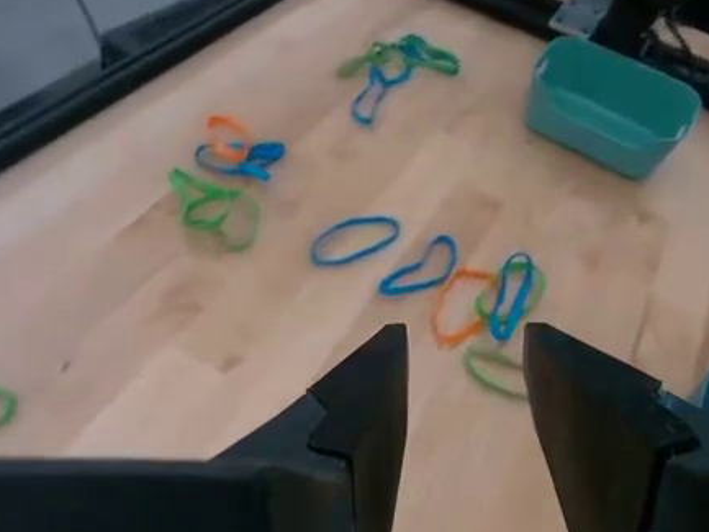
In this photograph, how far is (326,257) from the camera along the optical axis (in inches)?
16.24

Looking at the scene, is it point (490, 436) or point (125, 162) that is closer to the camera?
point (490, 436)

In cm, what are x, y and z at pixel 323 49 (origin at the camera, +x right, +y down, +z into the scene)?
(-3.2, -23.1, 57.2)

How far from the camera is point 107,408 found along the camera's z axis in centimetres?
33.9

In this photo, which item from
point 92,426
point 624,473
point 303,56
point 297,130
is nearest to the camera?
point 624,473

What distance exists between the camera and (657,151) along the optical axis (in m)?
0.447

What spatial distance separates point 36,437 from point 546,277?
35.8 centimetres

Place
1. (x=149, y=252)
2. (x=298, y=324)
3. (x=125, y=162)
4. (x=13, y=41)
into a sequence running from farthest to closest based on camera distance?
(x=13, y=41), (x=125, y=162), (x=149, y=252), (x=298, y=324)

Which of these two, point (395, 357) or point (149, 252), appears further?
point (149, 252)

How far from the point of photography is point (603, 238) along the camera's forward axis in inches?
17.29

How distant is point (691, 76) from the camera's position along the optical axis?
560 millimetres

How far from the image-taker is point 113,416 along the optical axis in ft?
1.103

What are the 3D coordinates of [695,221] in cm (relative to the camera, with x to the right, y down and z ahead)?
(31.5, -4.1, 45.7)

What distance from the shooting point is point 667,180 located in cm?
48.6

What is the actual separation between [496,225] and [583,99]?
21.5 cm

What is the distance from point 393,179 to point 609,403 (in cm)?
41.0

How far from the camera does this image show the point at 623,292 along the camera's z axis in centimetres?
40.7

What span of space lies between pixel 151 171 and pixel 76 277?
0.361ft

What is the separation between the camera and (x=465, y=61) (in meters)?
0.581

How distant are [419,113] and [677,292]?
28.7cm

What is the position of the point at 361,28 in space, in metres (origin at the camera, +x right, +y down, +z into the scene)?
(0.009, -0.271, 0.604)

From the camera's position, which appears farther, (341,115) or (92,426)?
(341,115)

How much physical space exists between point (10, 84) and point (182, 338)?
169.3 cm
